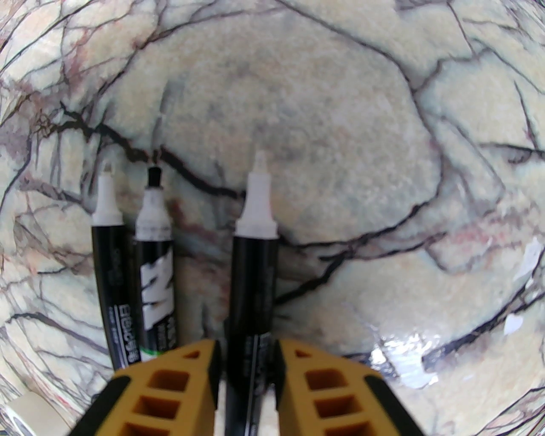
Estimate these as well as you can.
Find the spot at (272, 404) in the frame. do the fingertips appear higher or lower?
higher
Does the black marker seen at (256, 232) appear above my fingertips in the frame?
yes
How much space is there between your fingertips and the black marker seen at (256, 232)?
approx 4.1 centimetres
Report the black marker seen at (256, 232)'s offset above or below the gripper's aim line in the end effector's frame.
3.8 centimetres up
